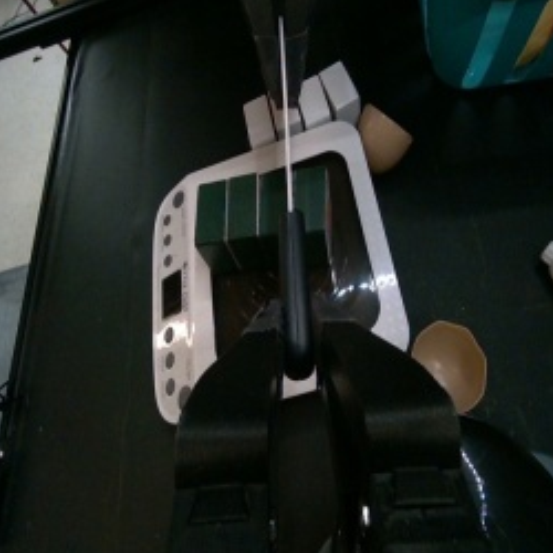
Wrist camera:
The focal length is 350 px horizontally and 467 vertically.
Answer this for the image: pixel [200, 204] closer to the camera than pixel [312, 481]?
nope

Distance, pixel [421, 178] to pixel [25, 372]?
It comes to 401 mm.

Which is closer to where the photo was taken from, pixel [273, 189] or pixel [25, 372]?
I'd say pixel [273, 189].

